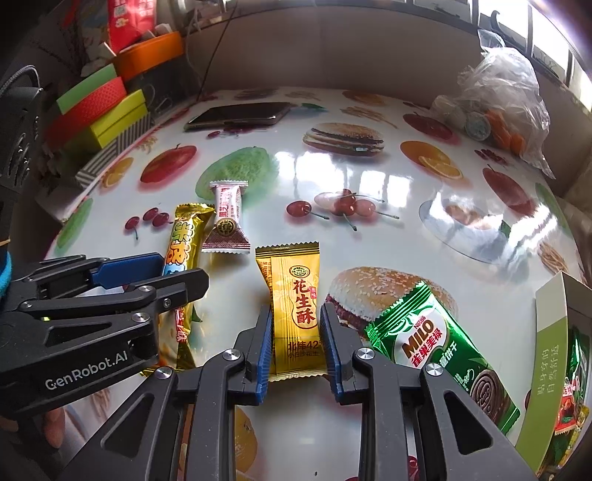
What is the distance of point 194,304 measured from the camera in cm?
13.7

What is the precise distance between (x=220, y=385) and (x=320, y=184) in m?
0.171

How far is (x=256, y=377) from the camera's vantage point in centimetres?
7.0

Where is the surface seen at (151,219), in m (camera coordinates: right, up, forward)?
(-0.139, 0.031, 0.189)

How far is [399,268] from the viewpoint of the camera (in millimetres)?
139

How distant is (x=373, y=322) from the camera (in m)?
0.110

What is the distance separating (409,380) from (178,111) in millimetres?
569

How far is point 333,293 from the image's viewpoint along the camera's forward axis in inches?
5.29

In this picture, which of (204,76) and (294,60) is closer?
(294,60)

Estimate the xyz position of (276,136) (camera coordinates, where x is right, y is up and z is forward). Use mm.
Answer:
(-22, 140, 250)

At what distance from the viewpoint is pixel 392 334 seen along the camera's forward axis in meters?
0.106

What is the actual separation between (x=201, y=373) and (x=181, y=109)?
537 mm

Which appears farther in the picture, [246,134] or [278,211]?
[246,134]

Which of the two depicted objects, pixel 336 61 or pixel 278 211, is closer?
pixel 278 211

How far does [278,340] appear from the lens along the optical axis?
0.102 metres

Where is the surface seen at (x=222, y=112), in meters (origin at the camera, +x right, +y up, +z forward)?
(-0.118, 0.228, 0.308)

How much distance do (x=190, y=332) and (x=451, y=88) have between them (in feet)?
1.765

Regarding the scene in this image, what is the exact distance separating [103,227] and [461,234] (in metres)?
0.362

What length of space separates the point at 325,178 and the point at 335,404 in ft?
0.574

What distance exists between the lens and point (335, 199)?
0.586ft

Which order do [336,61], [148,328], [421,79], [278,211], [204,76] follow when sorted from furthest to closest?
[204,76] → [336,61] → [421,79] → [278,211] → [148,328]

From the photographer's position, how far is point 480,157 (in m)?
0.214

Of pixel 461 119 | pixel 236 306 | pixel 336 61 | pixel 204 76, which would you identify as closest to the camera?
pixel 236 306
